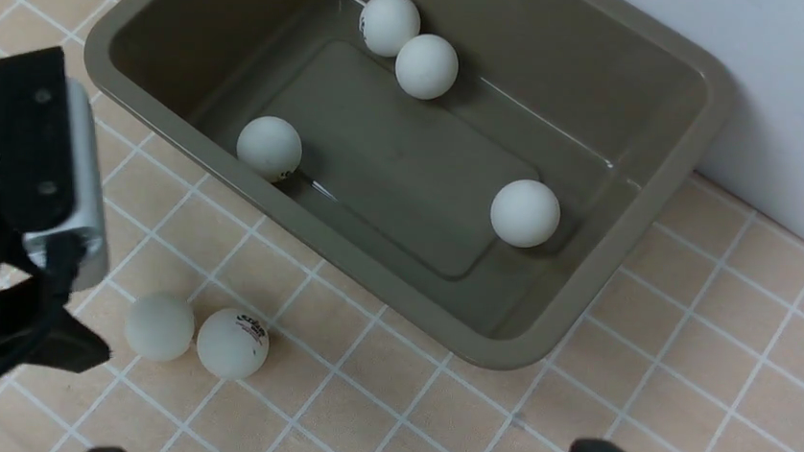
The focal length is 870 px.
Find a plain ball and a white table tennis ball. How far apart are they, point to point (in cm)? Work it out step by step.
Plain ball: at (428, 61), depth ≈ 54.8 cm
White table tennis ball: at (231, 343), depth ≈ 47.2 cm
Offset across the image ≈ 20.7 cm
Depth offset = 54.8 - 47.2 = 7.6 cm
Total distance = sqrt(offset across the image^2 + depth offset^2) = sqrt(20.7^2 + 7.6^2) = 22.1 cm
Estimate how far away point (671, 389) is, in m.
0.505
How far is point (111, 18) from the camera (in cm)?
49.4
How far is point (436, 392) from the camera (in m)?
0.502
